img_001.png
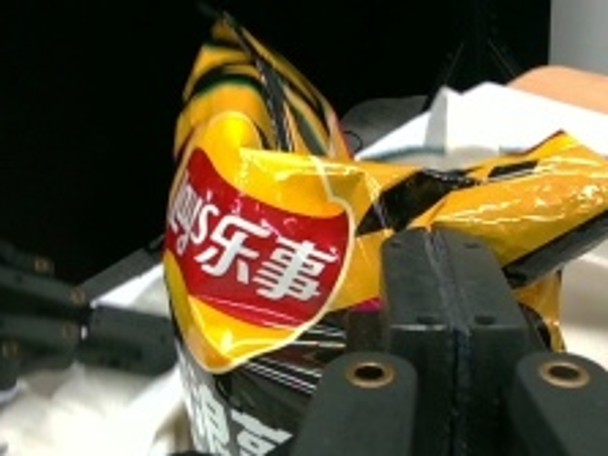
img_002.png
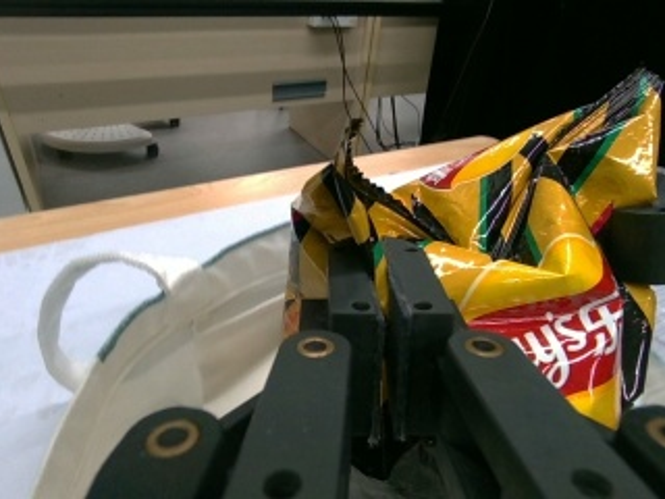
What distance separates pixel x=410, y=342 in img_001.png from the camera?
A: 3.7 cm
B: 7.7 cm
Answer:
B: 7.7 cm
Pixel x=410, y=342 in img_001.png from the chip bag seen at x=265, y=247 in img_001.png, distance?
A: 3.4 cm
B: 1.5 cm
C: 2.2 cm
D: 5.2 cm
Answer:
D: 5.2 cm
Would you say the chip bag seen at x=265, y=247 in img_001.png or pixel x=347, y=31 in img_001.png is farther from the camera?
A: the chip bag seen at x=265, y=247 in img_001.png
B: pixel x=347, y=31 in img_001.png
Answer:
B: pixel x=347, y=31 in img_001.png
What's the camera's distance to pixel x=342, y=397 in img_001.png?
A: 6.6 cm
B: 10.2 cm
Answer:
A: 6.6 cm
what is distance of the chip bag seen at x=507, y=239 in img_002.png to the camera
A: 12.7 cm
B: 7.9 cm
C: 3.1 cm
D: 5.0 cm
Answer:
A: 12.7 cm
